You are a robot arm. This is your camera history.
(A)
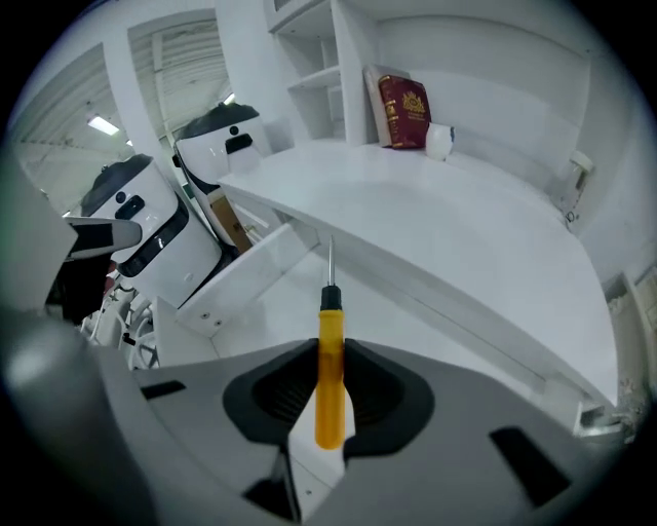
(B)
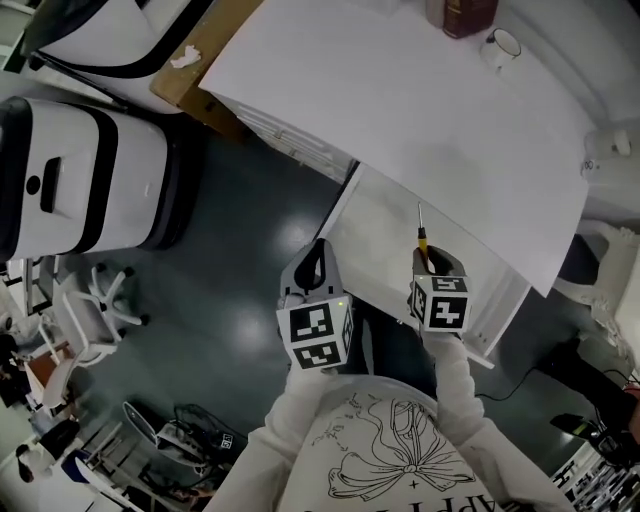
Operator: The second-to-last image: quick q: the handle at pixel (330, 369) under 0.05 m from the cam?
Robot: no
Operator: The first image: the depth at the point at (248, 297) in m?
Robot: 0.252 m
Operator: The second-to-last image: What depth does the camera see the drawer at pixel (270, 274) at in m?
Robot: 0.272 m
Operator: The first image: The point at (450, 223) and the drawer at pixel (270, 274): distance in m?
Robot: 0.285 m
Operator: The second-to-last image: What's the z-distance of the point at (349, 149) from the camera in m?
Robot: 0.432 m
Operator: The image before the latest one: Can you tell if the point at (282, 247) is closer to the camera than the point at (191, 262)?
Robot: yes
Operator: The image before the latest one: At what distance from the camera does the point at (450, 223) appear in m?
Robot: 0.151 m
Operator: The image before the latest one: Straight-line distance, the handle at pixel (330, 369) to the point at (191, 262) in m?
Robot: 1.119 m
